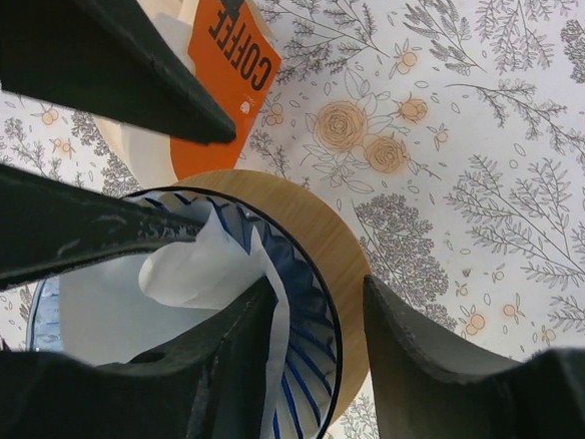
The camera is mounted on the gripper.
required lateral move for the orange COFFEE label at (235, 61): Left
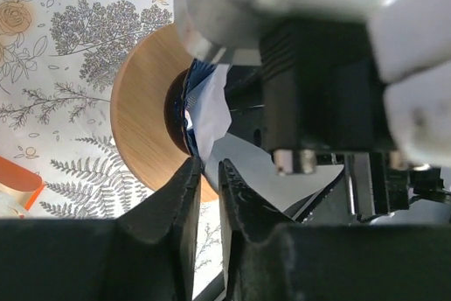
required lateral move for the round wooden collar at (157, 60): Left
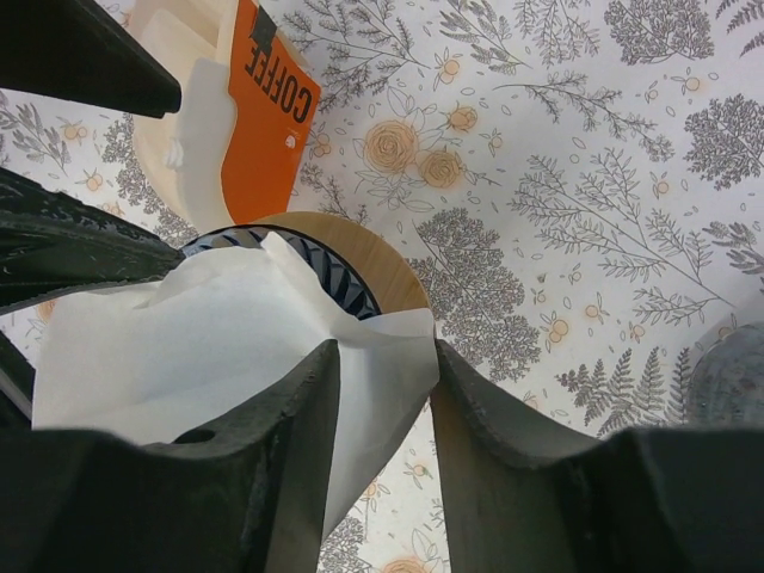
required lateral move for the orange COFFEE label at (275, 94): Left
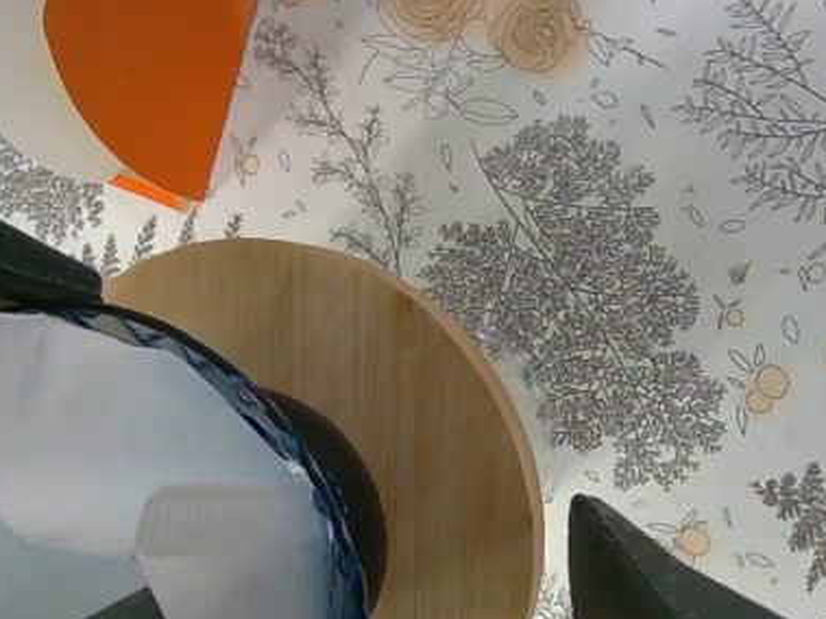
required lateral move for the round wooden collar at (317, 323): Left
